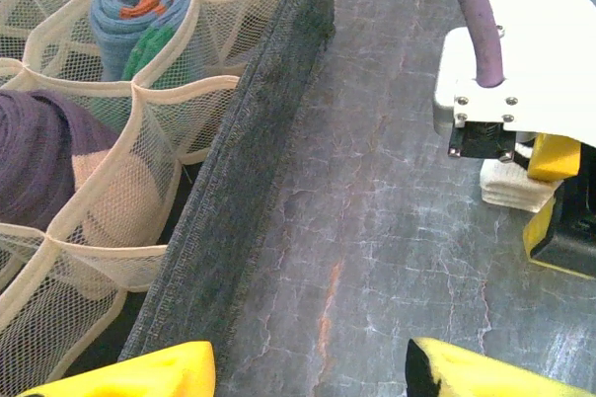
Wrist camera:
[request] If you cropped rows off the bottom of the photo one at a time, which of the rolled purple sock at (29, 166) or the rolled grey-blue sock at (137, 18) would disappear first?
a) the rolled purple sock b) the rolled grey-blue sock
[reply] a
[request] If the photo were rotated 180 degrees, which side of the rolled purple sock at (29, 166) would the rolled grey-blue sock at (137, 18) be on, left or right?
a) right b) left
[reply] b
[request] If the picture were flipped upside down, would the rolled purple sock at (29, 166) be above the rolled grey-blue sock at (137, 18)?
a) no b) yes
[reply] b
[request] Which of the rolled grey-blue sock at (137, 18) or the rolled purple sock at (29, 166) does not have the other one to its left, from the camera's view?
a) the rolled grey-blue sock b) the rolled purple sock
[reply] b
